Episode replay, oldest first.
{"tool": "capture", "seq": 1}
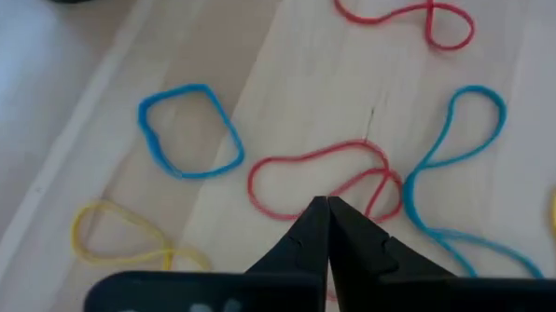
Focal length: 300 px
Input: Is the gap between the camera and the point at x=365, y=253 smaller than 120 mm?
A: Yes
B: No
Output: A
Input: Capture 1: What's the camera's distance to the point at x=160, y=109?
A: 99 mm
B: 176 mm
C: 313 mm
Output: B
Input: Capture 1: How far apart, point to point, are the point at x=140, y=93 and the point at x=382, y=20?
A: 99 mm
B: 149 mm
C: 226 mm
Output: B
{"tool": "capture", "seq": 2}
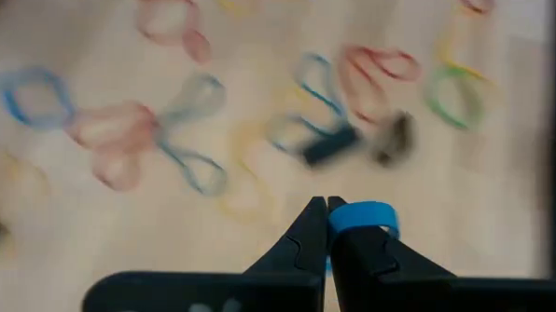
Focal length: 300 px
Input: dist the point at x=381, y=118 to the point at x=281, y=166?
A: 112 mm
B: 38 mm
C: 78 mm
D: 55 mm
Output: A
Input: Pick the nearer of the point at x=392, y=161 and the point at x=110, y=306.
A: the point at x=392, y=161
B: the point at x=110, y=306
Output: B
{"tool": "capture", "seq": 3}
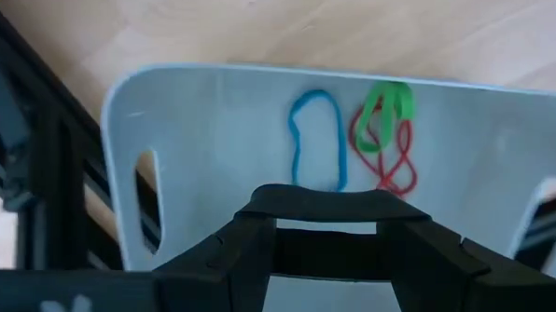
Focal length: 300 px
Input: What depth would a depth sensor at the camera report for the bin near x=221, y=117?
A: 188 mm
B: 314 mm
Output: A
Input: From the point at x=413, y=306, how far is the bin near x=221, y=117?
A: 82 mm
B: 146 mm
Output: B
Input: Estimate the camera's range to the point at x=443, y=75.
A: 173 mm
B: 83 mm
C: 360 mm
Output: A
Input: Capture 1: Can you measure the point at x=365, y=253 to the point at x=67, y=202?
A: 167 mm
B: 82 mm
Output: A
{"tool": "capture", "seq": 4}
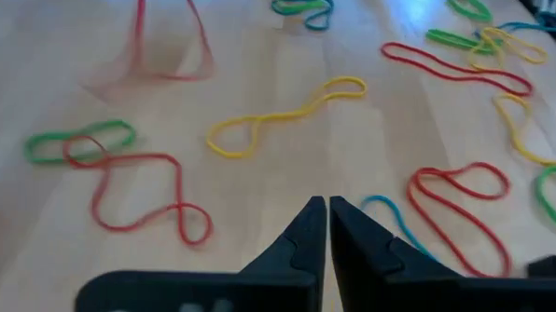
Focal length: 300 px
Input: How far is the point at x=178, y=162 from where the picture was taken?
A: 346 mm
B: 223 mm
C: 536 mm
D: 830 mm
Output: B
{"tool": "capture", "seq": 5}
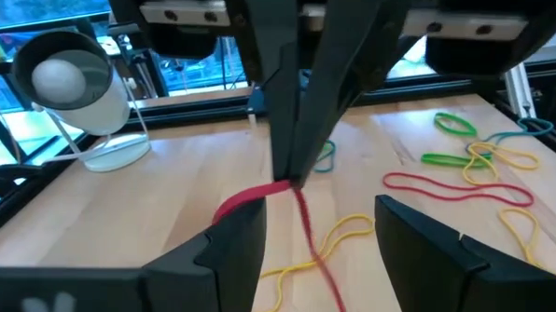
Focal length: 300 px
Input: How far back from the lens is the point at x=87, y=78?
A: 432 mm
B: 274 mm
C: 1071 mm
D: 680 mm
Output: A
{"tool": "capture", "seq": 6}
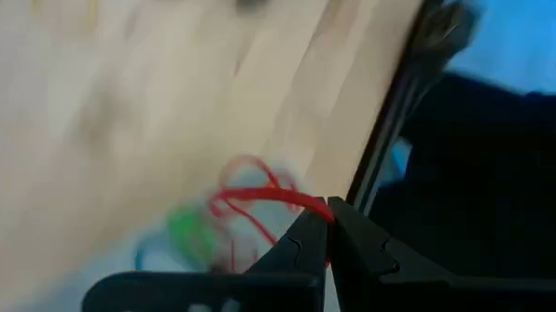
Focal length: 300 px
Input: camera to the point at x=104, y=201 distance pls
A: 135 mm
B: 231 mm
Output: B
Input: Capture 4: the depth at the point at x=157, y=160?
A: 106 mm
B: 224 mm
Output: B
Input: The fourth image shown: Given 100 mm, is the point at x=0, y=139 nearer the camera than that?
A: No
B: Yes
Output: A
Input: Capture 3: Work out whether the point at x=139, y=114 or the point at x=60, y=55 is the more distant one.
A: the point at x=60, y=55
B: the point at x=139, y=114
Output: A
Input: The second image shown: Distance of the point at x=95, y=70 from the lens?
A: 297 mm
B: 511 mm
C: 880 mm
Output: A
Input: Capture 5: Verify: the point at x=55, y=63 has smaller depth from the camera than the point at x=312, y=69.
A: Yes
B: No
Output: B
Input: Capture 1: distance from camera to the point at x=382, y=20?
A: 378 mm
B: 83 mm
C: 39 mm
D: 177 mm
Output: D
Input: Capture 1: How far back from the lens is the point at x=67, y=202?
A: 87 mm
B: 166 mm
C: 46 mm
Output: B
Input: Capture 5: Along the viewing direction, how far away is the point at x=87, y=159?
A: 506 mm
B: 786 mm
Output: A
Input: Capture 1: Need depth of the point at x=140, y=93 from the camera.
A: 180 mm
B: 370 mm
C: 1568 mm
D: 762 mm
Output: A
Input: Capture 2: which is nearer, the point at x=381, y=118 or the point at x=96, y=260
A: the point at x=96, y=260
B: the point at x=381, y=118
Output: A
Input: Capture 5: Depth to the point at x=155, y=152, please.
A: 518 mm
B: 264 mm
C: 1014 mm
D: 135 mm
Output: A
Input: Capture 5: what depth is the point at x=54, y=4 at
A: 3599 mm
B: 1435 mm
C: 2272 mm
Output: C
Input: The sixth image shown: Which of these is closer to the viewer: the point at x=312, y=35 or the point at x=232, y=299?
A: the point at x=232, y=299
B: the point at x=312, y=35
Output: A
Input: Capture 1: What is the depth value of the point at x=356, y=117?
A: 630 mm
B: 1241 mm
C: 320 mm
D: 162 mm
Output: D
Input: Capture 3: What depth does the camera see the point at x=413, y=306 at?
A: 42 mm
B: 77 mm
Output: B
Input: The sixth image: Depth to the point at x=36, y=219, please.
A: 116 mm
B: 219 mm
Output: B
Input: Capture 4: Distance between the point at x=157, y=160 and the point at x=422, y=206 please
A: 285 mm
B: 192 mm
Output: B
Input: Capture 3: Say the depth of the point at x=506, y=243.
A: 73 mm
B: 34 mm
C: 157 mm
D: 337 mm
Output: C
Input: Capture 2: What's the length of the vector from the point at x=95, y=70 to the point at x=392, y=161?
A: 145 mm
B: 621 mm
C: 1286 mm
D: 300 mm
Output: D
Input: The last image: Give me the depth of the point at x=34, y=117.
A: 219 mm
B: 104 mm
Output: A
